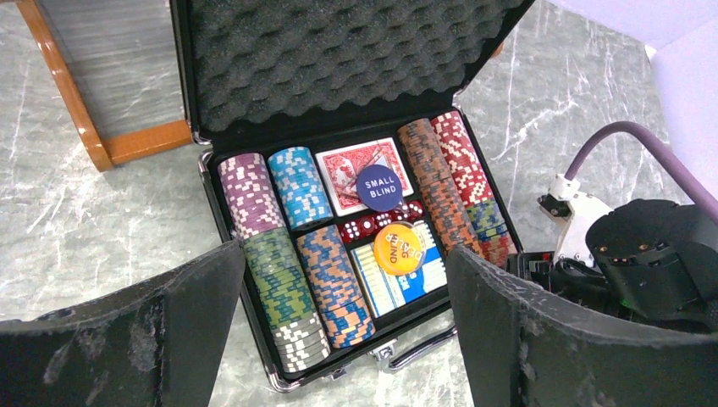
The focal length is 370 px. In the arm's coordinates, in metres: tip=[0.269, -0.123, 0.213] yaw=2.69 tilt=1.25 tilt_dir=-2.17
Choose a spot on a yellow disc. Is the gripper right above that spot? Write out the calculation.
Yellow disc: at (397, 242)
Where the gripper would land: (267, 287)
Gap right in the image: about 0.117 m
Gap up in the image: about 0.050 m
Image right, in the arm's axes = (cos(yaw), sin(yaw)) = (cos(2.69), sin(2.69)) = (-0.900, 0.436)
Image up, in the arm's axes = (-sin(yaw), cos(yaw)) = (-0.436, -0.900)
Move = gap right * image right + gap up * image up = 0.117 * (-0.900, 0.436) + 0.050 * (-0.436, -0.900) = (-0.127, 0.006) m
New position = tip + move = (0.269, -0.123) + (-0.127, 0.006) = (0.142, -0.117) m
Length of the move = sqrt((-0.127)^2 + 0.006^2) = 0.127 m
Lined up (within 0.02 m)? 0.127 >= 0.02, so no
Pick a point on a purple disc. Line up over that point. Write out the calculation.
Purple disc: at (378, 180)
Where the gripper would land: (267, 287)
Gap right in the image: about 0.096 m
Gap up in the image: about 0.109 m
Image right, in the arm's axes = (cos(yaw), sin(yaw)) = (cos(2.69), sin(2.69)) = (-0.900, 0.436)
Image up, in the arm's axes = (-sin(yaw), cos(yaw)) = (-0.436, -0.900)
Move = gap right * image right + gap up * image up = 0.096 * (-0.900, 0.436) + 0.109 * (-0.436, -0.900) = (-0.134, -0.056) m
New position = tip + move = (0.269, -0.123) + (-0.134, -0.056) = (0.135, -0.179) m
Length of the move = sqrt((-0.134)^2 + (-0.056)^2) = 0.145 m
Lined up before the move (within 0.02 m)? 0.145 >= 0.02, so no
